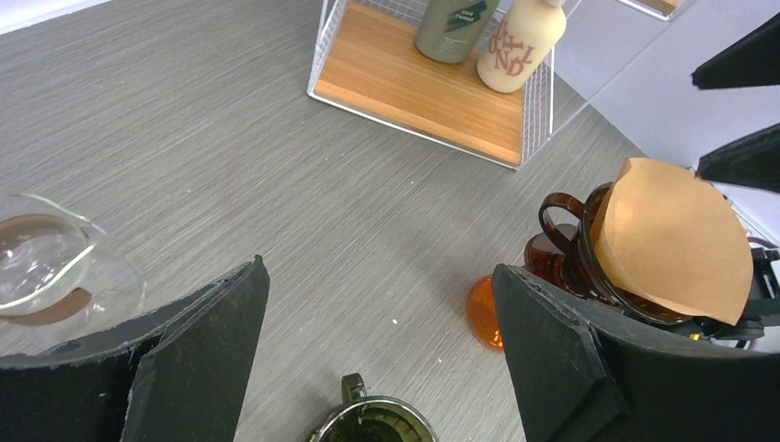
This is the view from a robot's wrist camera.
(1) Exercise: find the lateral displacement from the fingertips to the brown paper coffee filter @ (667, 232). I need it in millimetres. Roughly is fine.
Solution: Right by 188 millimetres.
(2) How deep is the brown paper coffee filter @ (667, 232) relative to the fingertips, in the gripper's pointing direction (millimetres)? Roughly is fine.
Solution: Roughly 81 millimetres.
